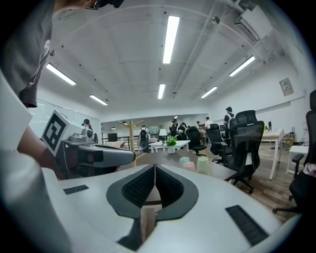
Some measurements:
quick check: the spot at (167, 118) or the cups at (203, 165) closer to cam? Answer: the cups at (203, 165)
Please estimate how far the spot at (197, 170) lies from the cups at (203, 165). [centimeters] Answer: 4.4 cm
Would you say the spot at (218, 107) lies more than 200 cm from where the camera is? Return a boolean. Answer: true
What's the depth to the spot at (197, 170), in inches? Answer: 13.5 in
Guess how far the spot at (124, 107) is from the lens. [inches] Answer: 187.0 in
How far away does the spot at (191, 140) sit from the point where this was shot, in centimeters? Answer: 246.0 cm
